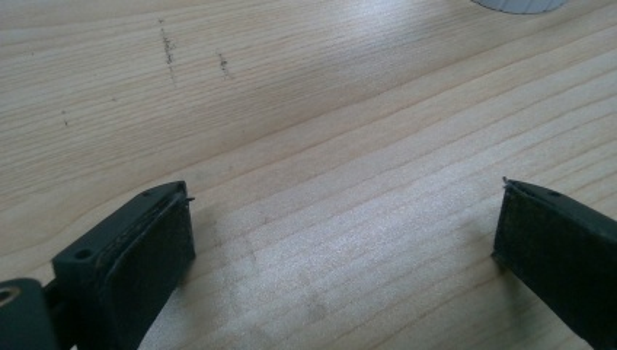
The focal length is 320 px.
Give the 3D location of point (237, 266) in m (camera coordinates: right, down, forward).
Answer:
(-0.022, 0.028, 0.096)

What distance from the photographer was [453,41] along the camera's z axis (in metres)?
0.136

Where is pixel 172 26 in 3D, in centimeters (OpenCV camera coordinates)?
(-6.2, -6.8, 14.4)

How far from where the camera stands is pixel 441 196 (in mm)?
105

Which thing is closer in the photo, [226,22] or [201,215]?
[201,215]

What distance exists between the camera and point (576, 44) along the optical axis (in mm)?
134

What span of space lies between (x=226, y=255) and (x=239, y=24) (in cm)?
10.5

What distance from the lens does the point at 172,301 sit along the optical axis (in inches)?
3.60

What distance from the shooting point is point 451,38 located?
5.40 inches

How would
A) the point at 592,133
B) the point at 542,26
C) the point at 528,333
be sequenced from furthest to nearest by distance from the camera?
the point at 542,26 → the point at 592,133 → the point at 528,333

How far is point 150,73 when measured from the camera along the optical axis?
131 mm

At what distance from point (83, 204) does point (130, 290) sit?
0.062m

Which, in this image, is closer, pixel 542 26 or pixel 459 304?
pixel 459 304

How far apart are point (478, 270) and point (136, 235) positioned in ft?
0.302

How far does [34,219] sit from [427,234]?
0.420 ft

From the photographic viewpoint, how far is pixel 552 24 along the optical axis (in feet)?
0.458

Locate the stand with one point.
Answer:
(521, 5)

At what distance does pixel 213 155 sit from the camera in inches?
4.46
